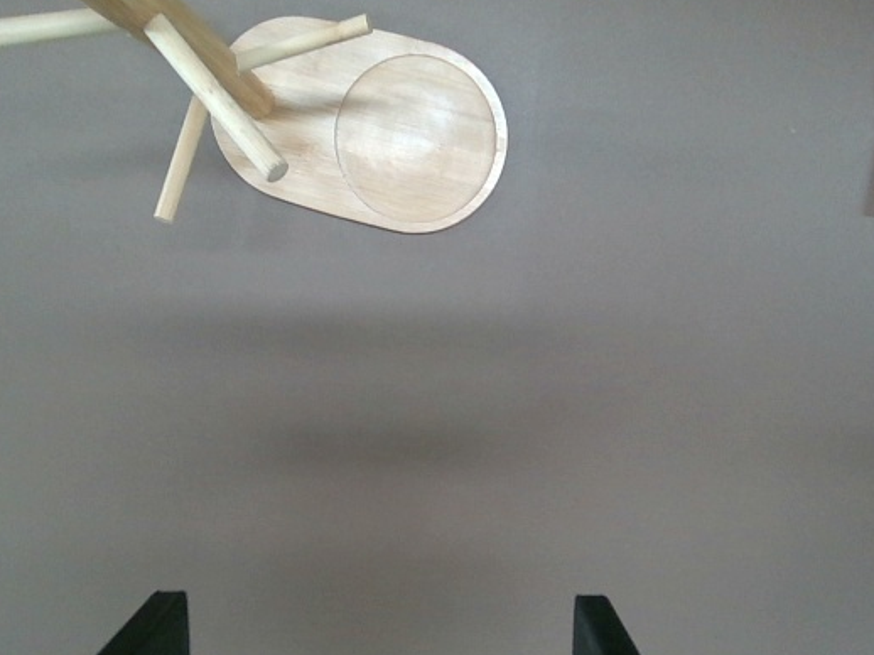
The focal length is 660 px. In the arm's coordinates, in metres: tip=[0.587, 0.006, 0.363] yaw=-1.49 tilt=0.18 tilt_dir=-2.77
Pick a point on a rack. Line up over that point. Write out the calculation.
Rack: at (420, 135)
Where the gripper would land: (387, 320)
Error right in the image ~ 0.030 m
Error up in the image ~ 0.138 m
Image right, in the arm's axes = (cos(yaw), sin(yaw)) = (cos(-1.49), sin(-1.49)) = (0.081, -0.997)
Image up, in the arm's axes = (-sin(yaw), cos(yaw)) = (0.997, 0.081)
Move = error right * image right + error up * image up = 0.030 * (0.081, -0.997) + 0.138 * (0.997, 0.081) = (0.140, -0.019) m
Target = tip + move = (0.587, 0.006) + (0.140, -0.019) = (0.727, -0.013) m
Length of the move = sqrt(0.140**2 + (-0.019)**2) = 0.141 m
Lined up already (within 0.02 m)? 0.141 >= 0.02, so no
